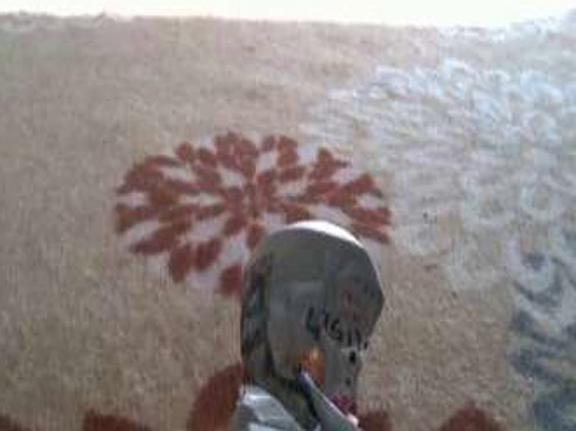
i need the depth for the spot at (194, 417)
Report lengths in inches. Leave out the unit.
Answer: 10.3
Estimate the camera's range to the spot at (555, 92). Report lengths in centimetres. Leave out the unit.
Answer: 65.2
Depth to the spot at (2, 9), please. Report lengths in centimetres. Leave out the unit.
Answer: 78.4
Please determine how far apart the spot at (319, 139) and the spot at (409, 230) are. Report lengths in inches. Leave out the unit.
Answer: 5.4
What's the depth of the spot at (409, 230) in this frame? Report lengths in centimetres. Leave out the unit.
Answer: 40.8
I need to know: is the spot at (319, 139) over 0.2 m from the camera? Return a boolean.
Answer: True
